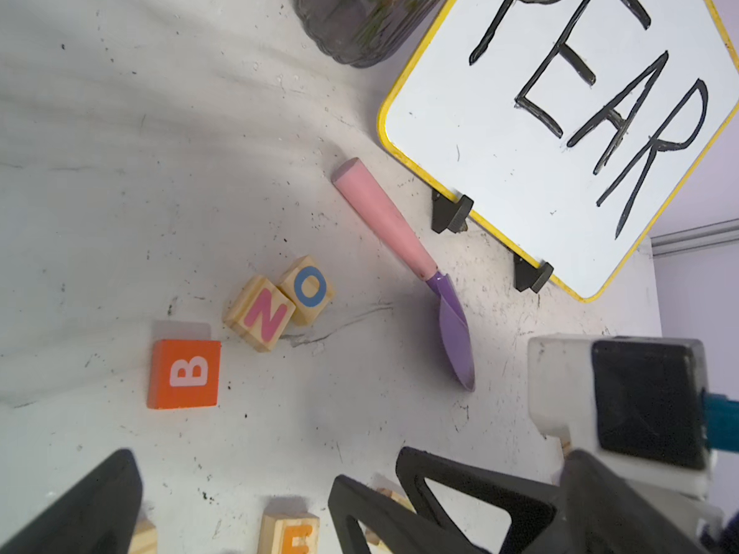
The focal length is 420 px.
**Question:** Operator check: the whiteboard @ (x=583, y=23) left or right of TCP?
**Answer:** right

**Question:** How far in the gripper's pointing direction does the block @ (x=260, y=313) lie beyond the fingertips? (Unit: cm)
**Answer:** 13.0 cm

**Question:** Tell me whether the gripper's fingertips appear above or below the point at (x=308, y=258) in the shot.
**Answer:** below

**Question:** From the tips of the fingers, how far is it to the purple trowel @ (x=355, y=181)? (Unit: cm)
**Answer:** 22.2 cm

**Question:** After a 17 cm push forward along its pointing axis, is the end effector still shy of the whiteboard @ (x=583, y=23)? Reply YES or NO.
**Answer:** YES

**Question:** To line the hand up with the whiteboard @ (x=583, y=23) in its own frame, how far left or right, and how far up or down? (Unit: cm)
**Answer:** 19.4 cm to the right; 8.0 cm up

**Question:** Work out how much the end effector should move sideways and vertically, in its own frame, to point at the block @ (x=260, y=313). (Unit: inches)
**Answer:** 2.1 in to the left; 2.1 in down

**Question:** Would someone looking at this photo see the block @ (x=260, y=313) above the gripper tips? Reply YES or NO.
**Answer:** YES

